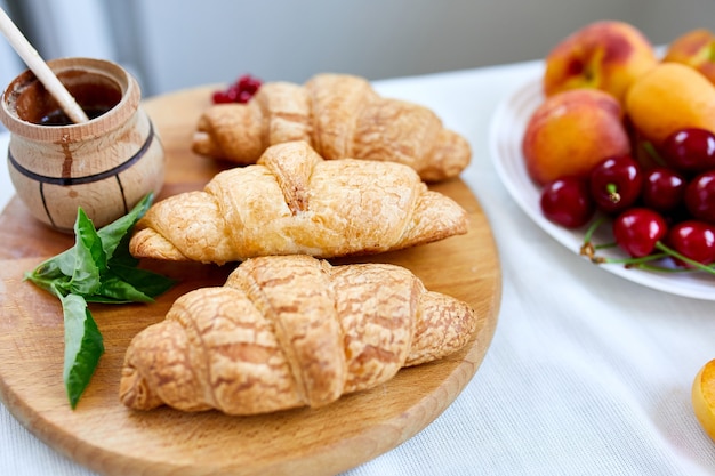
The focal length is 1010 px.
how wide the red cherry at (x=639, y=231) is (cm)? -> 2.5
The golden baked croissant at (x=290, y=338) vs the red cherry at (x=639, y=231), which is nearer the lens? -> golden baked croissant
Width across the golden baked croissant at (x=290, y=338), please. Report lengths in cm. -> 6.0
